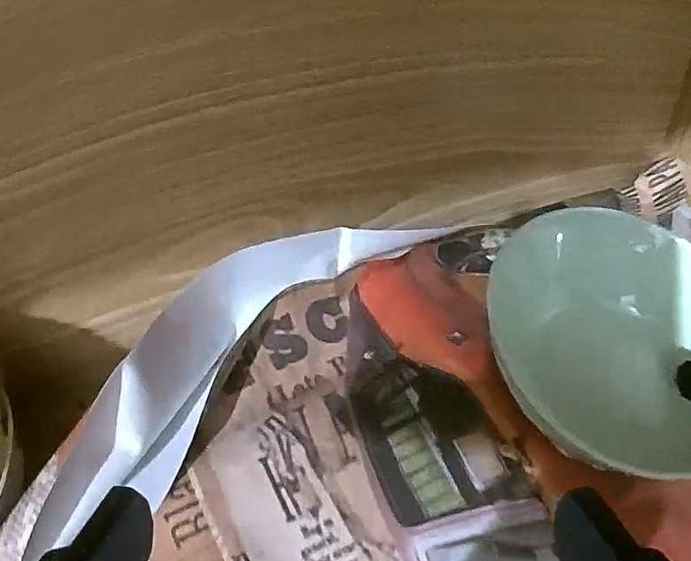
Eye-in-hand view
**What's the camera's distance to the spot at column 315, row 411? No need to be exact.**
23 cm

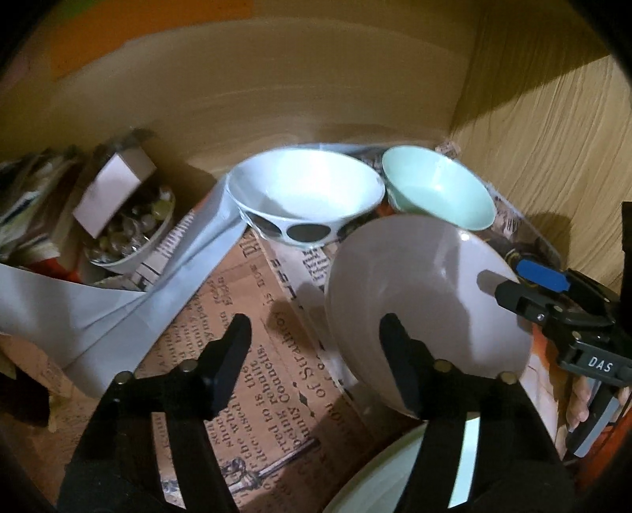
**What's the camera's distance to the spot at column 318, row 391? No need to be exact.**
14 cm

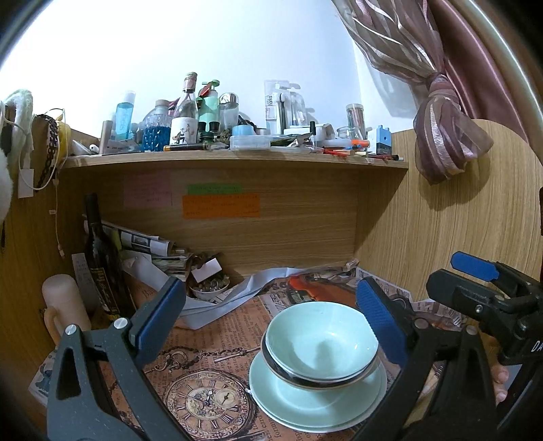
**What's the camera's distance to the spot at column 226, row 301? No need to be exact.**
46 cm

